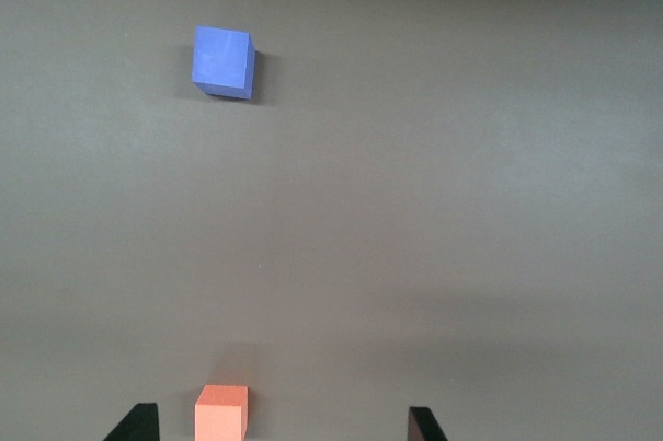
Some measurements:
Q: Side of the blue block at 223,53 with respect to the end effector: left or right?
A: left
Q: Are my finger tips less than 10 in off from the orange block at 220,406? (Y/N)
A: N
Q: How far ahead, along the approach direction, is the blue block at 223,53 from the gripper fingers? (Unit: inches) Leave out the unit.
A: 13.4
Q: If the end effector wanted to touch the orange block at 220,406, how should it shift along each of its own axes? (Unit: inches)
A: left by 4.3; down by 6.9; forward by 14.5
